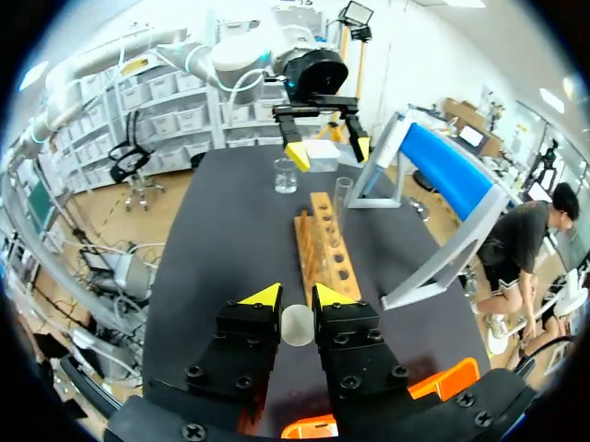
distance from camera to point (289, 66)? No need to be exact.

Approximately 23 cm.

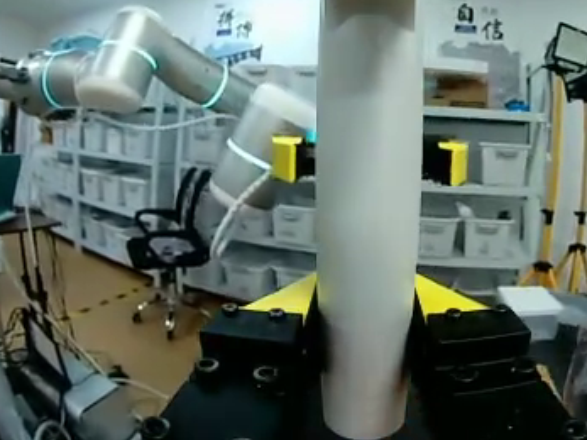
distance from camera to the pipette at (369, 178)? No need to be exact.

Approximately 8 cm.

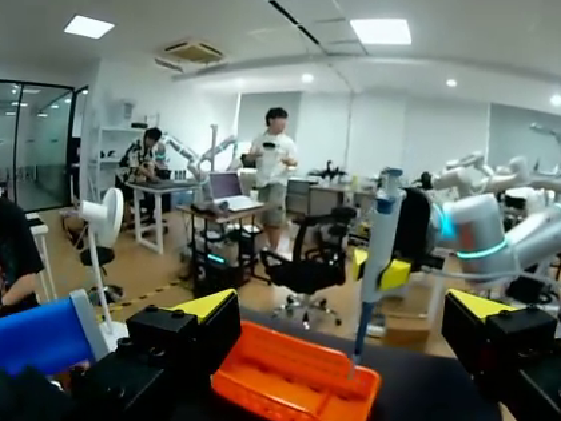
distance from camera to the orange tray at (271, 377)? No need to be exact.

Approximately 50 cm.

